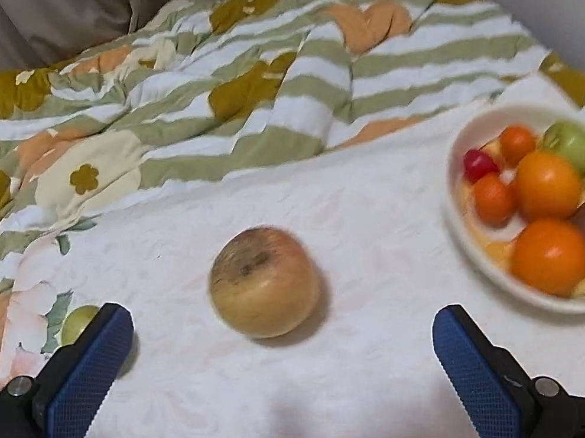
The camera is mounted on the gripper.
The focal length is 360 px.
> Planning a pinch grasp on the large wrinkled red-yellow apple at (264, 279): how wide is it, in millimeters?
67 mm
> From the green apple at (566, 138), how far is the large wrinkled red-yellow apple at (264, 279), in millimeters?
255 mm
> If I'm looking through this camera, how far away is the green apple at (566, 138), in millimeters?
217 mm
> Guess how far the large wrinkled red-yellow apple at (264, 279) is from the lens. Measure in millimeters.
208 mm
